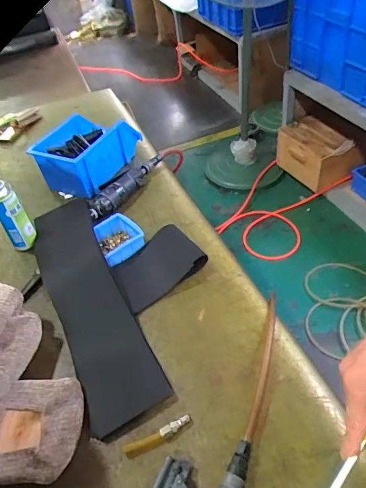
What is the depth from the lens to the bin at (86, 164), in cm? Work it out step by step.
Edge pixels: (49, 188), (125, 120)
Actual size parallel to the image plane: about 24.9 cm
Apparent size = sqrt((125 - 49)^2 + (188 - 120)^2) = 102 px
Focal length: about 380 px
Depth = focal length * actual size / apparent size = 380 * 24.9 / 102 = 92.8 cm
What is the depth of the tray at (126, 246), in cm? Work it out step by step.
Edge pixels: (104, 255), (144, 233)
Actual size parallel to the image plane: about 8.9 cm
Apparent size = sqrt((144 - 104)^2 + (255 - 233)^2) = 46 px
Depth = focal length * actual size / apparent size = 380 * 8.9 / 46 = 73.5 cm
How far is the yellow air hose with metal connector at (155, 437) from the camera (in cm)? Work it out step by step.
Edge pixels: (125, 454), (191, 419)
Actual size parallel to the image plane: about 9.8 cm
Apparent size = sqrt((191 - 125)^2 + (454 - 419)^2) = 75 px
Depth = focal length * actual size / apparent size = 380 * 9.8 / 75 = 49.7 cm
